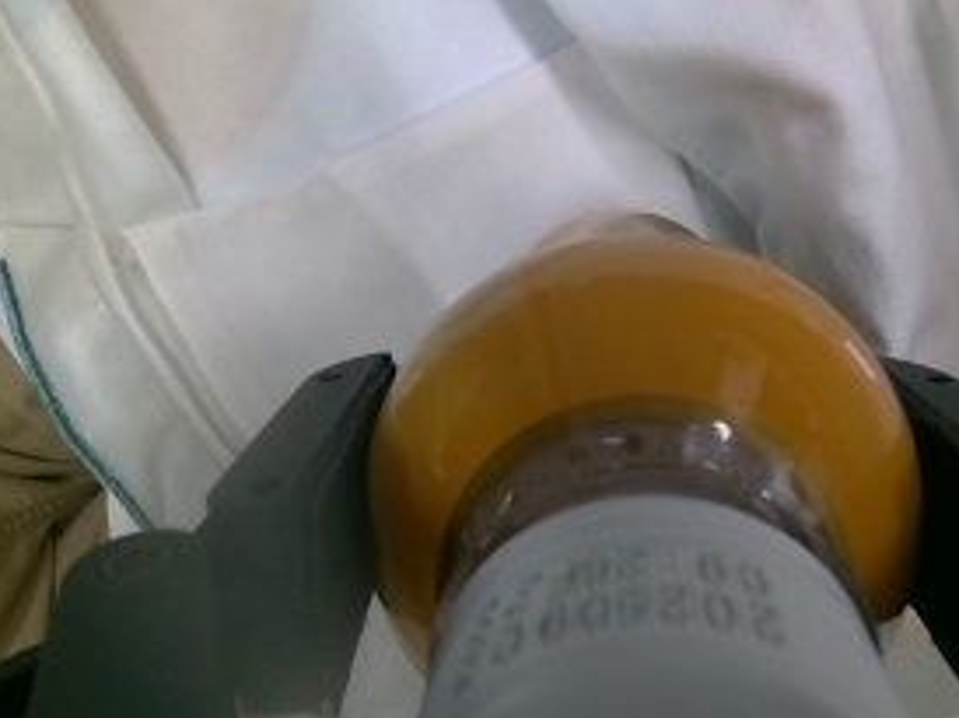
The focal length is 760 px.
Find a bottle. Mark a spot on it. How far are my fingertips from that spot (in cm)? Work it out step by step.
Where the fingertips would meet: pixel (615, 404), depth ≈ 11.2 cm
Bottle: pixel (645, 464), depth ≈ 6.8 cm
Forward = object depth - fingertip depth = 6.8 - 11.2 = -4.4 cm
Right of the fingertips ≈ -0.1 cm
Down from the fingertips ≈ 0.3 cm
Straight-line distance = √(forward² + right² + down²) = √((-4.4)² + (-0.1)² + 0.3²) = 4.4 cm
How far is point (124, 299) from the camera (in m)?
0.179
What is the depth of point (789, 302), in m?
0.079
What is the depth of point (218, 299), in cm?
19.8
